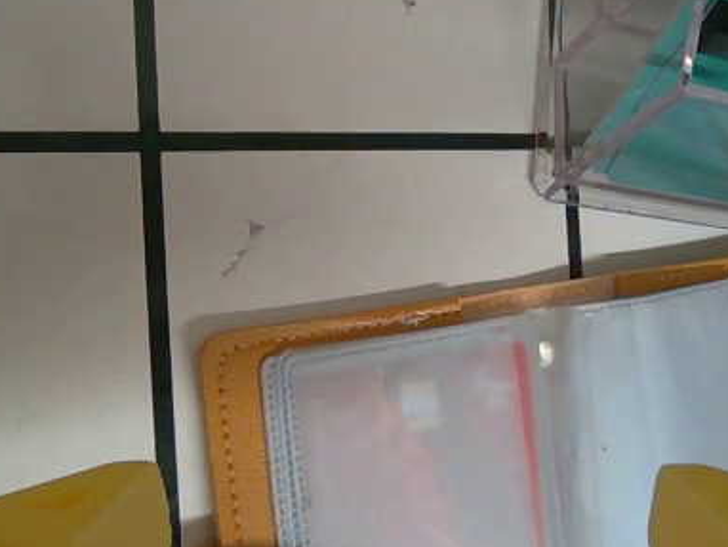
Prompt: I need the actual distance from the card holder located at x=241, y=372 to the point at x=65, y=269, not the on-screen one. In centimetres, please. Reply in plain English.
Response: Straight line: 4 centimetres.

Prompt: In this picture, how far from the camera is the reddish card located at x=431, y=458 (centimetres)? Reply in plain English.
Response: The reddish card located at x=431, y=458 sits about 17 centimetres away.

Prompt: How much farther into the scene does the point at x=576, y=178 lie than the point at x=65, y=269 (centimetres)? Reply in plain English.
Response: Approximately 3 centimetres.

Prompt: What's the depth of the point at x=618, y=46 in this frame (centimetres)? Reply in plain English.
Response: I'd say 16 centimetres.

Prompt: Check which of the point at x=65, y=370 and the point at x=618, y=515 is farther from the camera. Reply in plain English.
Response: That would be the point at x=618, y=515.

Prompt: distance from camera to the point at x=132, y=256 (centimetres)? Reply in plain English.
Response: Its depth is about 15 centimetres.

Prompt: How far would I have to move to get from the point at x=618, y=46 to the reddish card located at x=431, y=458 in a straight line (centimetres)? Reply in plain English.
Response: Around 10 centimetres.

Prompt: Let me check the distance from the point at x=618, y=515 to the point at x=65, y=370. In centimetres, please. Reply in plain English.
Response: It's about 13 centimetres.

